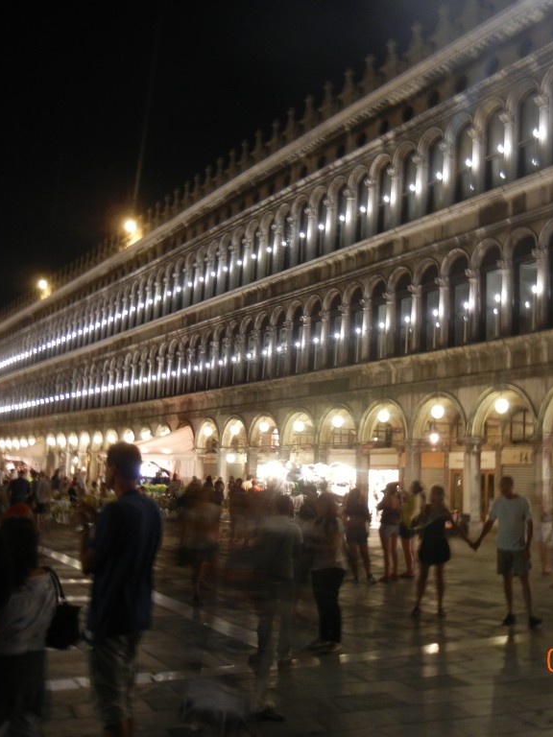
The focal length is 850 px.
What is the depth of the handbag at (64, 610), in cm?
380.0
